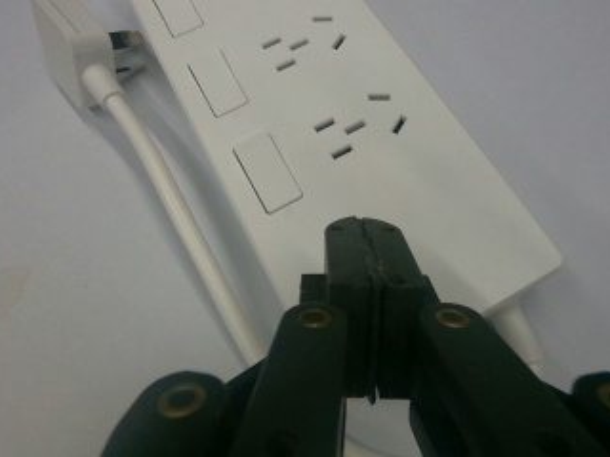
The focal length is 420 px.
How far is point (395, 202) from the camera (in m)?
0.135
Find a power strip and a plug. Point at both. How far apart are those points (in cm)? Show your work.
Power strip: at (334, 138), depth ≈ 14.4 cm
Plug: at (79, 42), depth ≈ 15.3 cm
Gap in the image plane ≈ 10.2 cm
Depth gap = 15.3 - 14.4 = 0.9 cm
Straight-line distance = √(gap in the image plane² + depth gap²) = √(10.2² + 0.9²) = 10.2 cm
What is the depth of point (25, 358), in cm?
14.9
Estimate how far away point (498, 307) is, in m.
0.134
